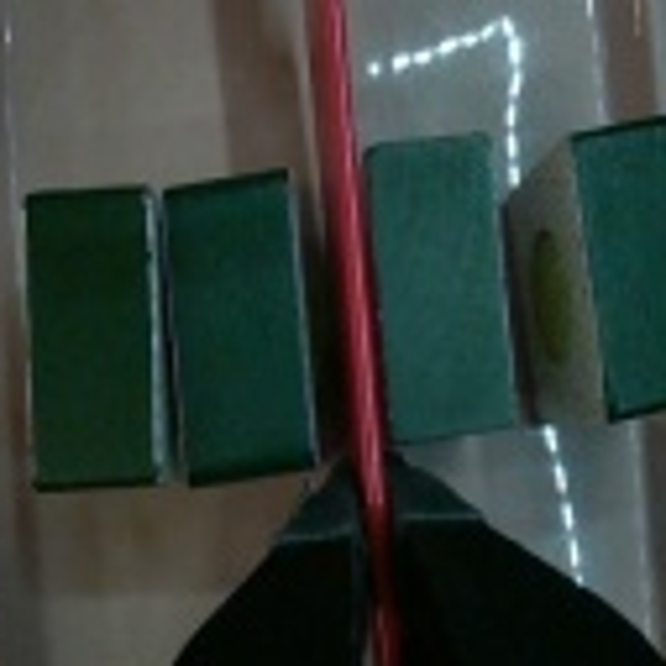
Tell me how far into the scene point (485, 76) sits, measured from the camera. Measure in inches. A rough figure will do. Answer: 7 in
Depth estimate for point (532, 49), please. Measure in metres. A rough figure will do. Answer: 0.19 m
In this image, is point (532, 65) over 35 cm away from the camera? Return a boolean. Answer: false
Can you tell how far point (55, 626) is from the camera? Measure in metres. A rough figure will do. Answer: 0.17 m
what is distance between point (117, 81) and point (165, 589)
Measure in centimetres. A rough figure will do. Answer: 8 cm
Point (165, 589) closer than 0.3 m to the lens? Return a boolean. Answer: true
